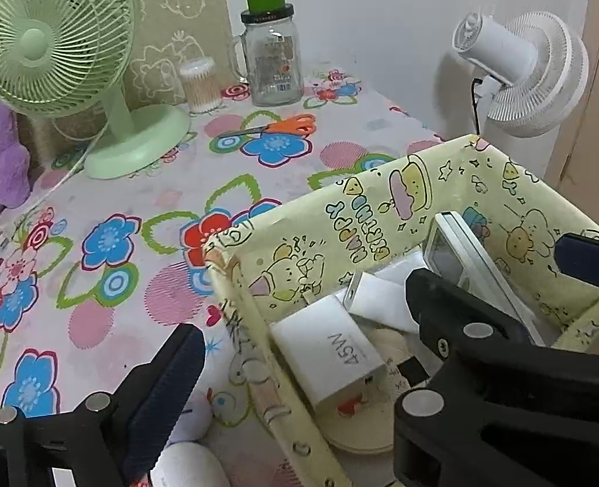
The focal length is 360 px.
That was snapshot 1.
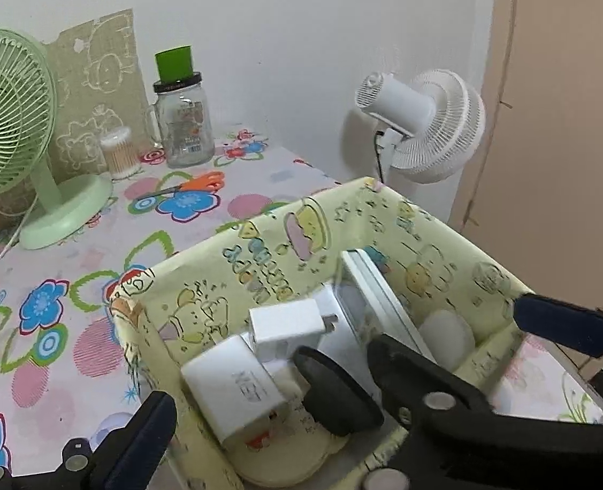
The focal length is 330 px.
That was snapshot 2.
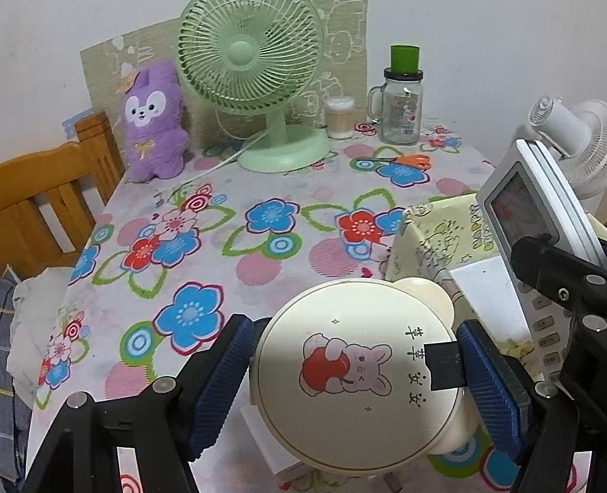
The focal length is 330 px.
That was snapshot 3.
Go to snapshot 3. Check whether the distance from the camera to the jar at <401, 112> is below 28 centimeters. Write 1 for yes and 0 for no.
0
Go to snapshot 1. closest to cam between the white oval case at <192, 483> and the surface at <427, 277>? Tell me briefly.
That's the surface at <427, 277>.
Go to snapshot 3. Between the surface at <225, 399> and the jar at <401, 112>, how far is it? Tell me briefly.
About 56.5 centimeters, straight-line.
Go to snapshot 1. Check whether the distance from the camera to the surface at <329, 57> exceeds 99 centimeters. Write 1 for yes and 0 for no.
0
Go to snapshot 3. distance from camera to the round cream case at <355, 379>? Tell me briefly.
It's roughly 10.2 centimeters from the lens.
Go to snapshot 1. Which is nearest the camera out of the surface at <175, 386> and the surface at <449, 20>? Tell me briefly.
The nearer one is the surface at <175, 386>.
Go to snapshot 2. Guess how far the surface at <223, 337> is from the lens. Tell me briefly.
That's 21.8 centimeters.
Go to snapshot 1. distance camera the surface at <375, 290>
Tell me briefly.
Estimated at 20.5 centimeters.
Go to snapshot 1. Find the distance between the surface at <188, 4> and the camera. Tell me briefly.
About 45.3 centimeters from the camera.
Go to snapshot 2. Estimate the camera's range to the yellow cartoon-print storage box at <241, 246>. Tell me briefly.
19.5 centimeters.
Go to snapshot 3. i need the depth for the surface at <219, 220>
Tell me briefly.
Roughly 45.4 centimeters from the viewpoint.
